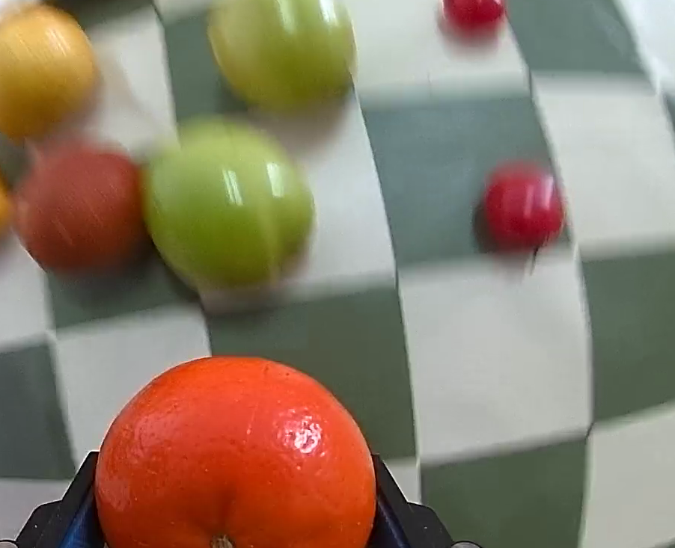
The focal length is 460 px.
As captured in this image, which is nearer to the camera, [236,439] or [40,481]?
[236,439]

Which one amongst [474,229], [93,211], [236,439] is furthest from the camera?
[474,229]

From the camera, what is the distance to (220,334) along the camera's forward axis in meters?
0.179

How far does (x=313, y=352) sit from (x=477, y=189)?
9.2 centimetres

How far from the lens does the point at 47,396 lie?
0.182 metres

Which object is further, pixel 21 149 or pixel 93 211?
pixel 21 149

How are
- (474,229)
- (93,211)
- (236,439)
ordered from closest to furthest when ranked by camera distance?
(236,439) < (93,211) < (474,229)

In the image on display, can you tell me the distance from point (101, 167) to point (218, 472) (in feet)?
0.421

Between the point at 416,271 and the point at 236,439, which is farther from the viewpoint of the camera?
the point at 416,271

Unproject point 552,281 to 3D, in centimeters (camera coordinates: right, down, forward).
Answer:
(8.8, 0.0, 17.3)

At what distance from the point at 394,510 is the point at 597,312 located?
0.135 metres

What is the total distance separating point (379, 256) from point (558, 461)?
0.114 metres

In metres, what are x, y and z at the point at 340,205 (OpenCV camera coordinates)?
(0.002, -0.026, 0.179)

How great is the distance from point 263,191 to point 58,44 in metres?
0.116

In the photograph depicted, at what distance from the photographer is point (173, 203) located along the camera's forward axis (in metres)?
0.147

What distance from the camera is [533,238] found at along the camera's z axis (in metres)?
0.168

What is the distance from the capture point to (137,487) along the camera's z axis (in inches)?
2.78

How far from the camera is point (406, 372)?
174mm

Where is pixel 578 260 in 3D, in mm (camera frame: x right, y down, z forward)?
(101, -9, 173)

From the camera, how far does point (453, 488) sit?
0.170 m

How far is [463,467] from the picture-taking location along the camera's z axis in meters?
0.171

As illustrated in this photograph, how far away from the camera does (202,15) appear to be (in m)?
0.188

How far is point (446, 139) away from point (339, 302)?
3.12 inches
